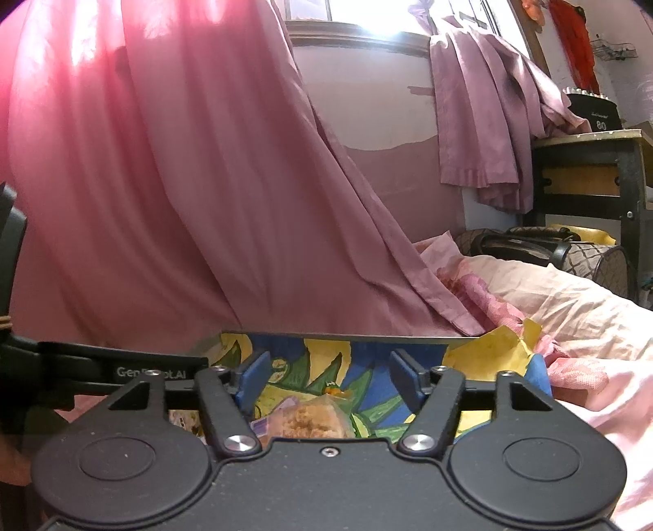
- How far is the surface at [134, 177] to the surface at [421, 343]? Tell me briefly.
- distance from the surface at [134, 177] to the surface at [421, 343] is roughly 483 mm
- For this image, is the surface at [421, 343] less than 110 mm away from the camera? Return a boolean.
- false
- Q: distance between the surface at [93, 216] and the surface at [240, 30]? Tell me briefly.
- The surface at [93, 216] and the surface at [240, 30] are 398 mm apart.
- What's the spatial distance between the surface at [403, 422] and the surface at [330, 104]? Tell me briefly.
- Measured point to point, the surface at [403, 422] and the surface at [330, 104] are 551 mm apart.
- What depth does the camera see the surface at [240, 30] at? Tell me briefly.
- The estimated depth of the surface at [240, 30] from the camera is 381 mm.
